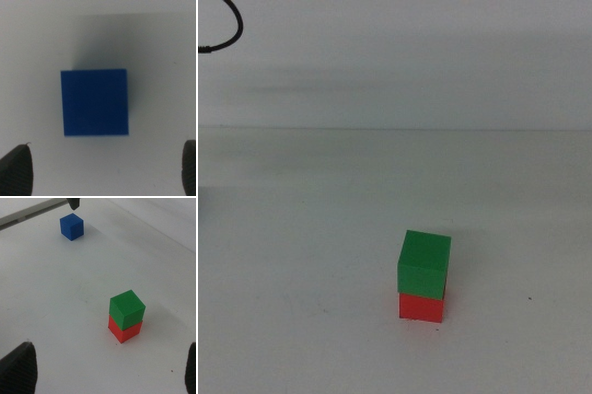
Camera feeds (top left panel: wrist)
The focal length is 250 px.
**How wide must the gripper open to fit around the blue cube located at (94, 102)?**
51 millimetres

**what depth is the blue cube located at (94, 102) at**
187 millimetres

